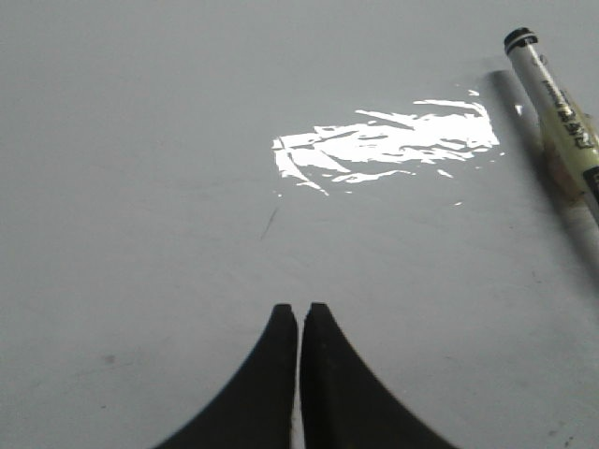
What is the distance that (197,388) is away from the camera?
0.597 ft

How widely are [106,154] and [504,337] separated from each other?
0.648 ft

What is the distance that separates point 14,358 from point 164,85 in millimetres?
142

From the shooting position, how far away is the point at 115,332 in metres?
0.19

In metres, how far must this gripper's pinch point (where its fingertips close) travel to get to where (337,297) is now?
0.09

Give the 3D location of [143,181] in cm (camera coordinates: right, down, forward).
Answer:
(-7.4, -1.1, 21.9)

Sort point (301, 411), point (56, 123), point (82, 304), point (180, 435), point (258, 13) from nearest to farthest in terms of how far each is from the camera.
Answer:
point (180, 435) < point (301, 411) < point (82, 304) < point (56, 123) < point (258, 13)

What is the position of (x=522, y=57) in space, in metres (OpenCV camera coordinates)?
(0.107, -0.071, 0.224)

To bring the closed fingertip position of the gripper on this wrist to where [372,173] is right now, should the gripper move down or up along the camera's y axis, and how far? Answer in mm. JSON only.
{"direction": "up", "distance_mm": 49}

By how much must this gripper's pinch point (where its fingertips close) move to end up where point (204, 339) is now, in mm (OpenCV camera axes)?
(-39, 22, 74)

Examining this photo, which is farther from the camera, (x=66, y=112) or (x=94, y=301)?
(x=66, y=112)

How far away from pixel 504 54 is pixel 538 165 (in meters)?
0.07

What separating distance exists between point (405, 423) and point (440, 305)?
139 millimetres

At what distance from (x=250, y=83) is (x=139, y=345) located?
139 millimetres

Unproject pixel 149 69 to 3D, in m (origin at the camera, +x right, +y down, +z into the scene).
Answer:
(-0.080, -0.072, 0.245)

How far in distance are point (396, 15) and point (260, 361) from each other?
0.23 m

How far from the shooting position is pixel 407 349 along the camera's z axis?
0.19 metres

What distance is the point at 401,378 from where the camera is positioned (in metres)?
0.18

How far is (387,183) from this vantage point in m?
0.22

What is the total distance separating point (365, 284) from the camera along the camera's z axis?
0.663 ft

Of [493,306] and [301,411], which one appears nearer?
[301,411]

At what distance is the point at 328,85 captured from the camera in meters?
0.24

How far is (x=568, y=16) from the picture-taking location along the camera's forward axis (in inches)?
10.42

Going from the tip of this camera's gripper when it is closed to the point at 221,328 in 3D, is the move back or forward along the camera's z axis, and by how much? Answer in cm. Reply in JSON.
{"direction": "forward", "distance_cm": 7.6}

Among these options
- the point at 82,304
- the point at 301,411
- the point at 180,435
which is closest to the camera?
the point at 180,435

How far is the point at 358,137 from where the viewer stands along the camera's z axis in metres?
0.23

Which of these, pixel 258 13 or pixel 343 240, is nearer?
pixel 343 240
